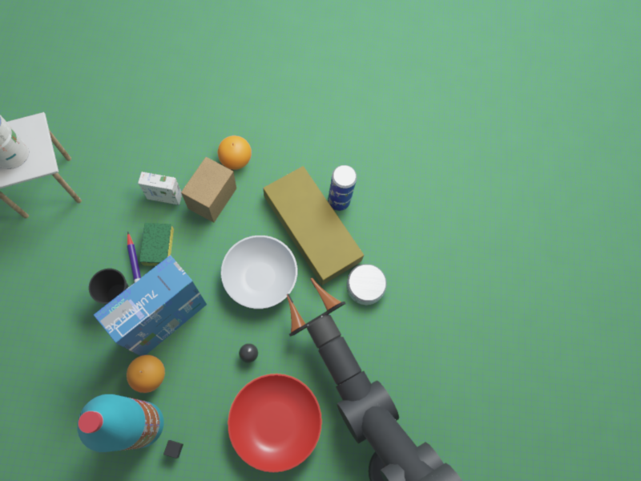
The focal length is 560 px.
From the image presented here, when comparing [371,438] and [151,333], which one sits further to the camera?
[151,333]

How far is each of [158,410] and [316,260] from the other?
1.432 feet

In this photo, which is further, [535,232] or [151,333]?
[535,232]

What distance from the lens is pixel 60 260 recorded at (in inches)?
47.40

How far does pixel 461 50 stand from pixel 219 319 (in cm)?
92.2

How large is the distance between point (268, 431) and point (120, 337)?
1.162 feet

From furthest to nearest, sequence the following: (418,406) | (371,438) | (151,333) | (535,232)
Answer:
(535,232), (418,406), (151,333), (371,438)

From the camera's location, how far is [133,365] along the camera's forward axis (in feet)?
3.55

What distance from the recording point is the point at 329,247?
3.931ft

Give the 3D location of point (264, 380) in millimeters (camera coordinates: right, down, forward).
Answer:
(-114, 281, 1117)

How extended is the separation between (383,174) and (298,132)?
0.23 meters

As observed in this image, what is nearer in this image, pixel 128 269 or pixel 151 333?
pixel 151 333

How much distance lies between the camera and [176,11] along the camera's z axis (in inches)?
56.46

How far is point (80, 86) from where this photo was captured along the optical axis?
1346 millimetres

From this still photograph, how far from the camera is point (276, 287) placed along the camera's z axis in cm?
120.7

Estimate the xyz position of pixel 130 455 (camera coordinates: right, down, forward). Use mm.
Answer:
(-372, 420, 1086)

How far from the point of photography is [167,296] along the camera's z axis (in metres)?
0.99

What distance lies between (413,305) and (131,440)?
24.67 inches

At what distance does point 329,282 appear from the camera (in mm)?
1223

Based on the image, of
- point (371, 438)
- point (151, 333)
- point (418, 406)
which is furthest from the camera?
point (418, 406)

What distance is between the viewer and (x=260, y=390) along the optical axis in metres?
1.12

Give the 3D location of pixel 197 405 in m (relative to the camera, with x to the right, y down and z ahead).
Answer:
(-0.249, 0.333, 1.123)

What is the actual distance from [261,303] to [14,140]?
22.27 inches
